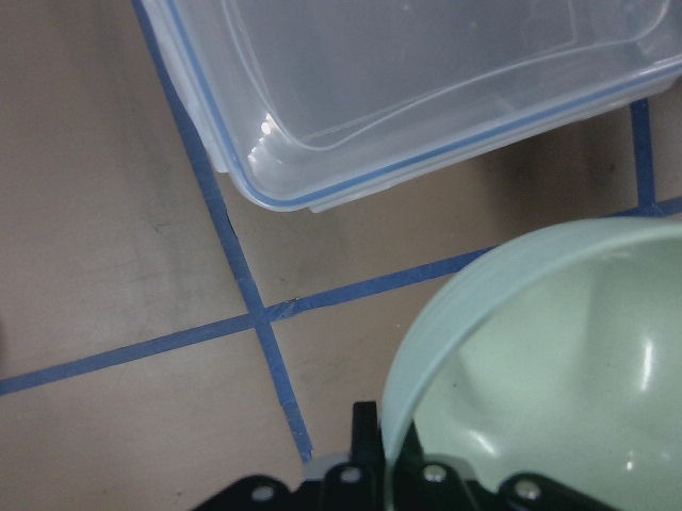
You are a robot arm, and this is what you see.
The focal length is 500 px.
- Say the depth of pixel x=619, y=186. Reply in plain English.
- From the viewpoint of this photo, pixel x=619, y=186 is 11.2 in away.
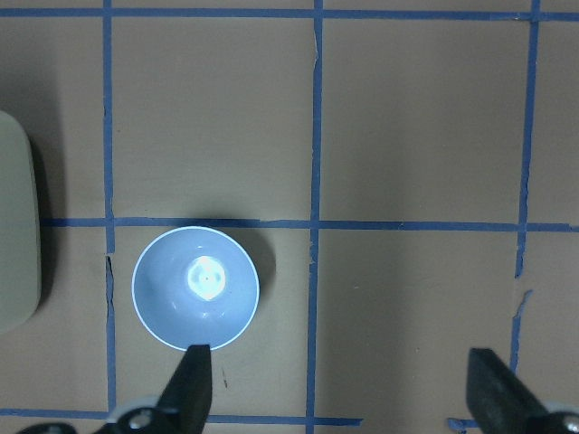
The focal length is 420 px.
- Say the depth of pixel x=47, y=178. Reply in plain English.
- From the viewpoint of this photo, pixel x=47, y=178 is 19.4 in away.
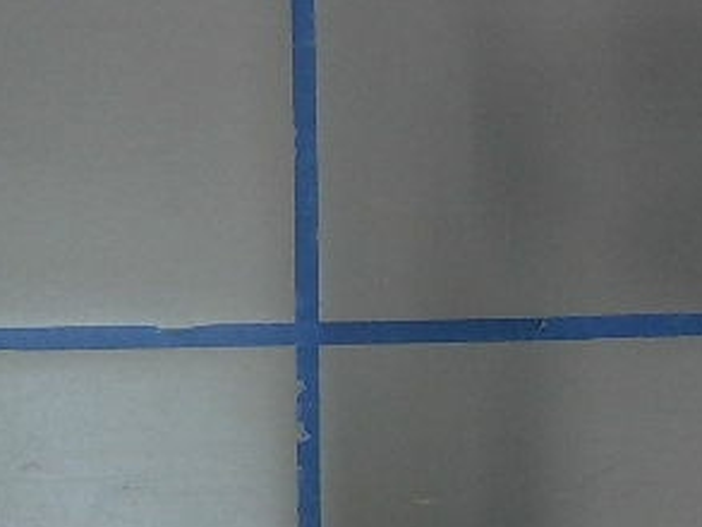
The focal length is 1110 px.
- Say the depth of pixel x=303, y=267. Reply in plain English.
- From the viewpoint of this photo, pixel x=303, y=267 is 18.6 in away.
